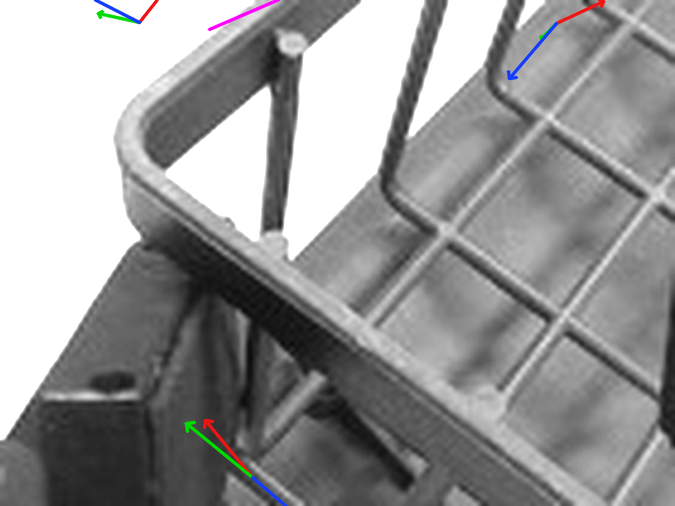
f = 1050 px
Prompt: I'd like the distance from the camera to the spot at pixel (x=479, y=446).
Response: I'd estimate 0.082 m.

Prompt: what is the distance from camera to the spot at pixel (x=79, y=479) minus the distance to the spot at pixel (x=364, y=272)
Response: Approximately -0.110 m.

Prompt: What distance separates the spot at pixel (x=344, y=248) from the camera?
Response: 0.188 m from the camera.

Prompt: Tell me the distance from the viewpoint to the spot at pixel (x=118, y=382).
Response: Roughly 0.079 m.

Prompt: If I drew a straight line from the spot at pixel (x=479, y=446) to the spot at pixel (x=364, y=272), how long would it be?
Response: Around 0.105 m, point to point.

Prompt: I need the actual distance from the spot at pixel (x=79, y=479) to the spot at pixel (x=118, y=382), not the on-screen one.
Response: I'd say 0.007 m.

